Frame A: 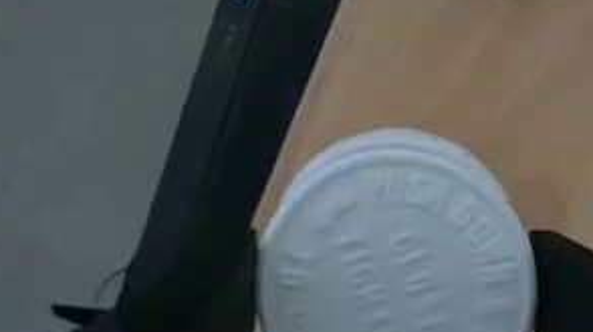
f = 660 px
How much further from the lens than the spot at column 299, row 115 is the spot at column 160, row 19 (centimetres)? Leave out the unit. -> 106
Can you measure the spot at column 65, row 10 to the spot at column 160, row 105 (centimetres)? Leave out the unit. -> 27
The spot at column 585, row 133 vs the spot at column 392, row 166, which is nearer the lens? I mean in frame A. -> spot at column 392, row 166
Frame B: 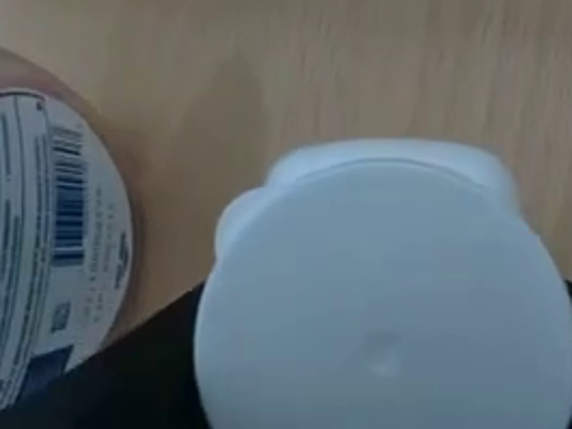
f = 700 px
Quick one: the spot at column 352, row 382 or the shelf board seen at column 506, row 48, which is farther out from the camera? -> shelf board seen at column 506, row 48
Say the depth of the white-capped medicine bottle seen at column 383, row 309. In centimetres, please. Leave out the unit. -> 7
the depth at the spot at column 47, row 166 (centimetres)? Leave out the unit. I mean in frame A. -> 132
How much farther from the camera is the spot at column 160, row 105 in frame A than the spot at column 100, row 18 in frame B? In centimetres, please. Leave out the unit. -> 110
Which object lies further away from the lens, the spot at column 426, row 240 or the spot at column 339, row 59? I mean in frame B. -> spot at column 339, row 59
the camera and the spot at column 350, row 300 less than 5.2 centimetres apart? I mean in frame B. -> no
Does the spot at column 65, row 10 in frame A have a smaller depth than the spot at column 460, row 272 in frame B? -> no
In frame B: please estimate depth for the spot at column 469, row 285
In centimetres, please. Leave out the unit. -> 7
